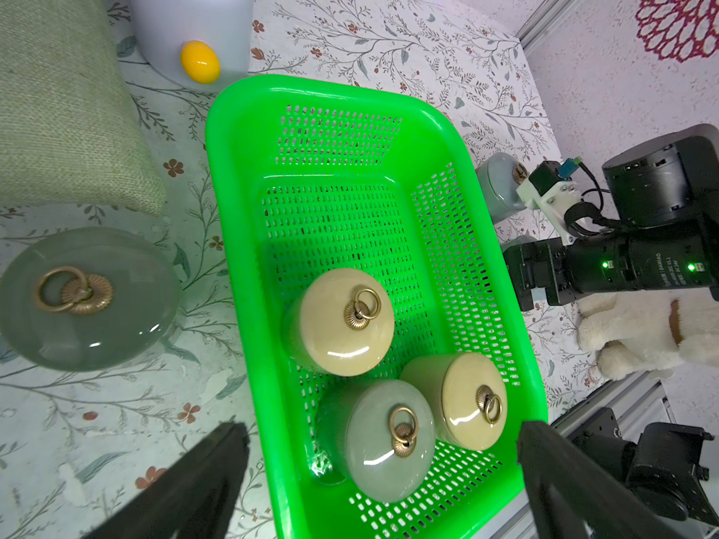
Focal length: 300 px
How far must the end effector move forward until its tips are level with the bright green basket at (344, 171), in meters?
0.312 m.
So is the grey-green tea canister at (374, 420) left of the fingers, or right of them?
Left.
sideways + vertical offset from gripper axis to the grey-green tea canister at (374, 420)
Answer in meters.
0.014 m left, 0.107 m down.
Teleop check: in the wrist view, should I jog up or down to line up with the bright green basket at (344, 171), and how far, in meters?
0.020 m up.
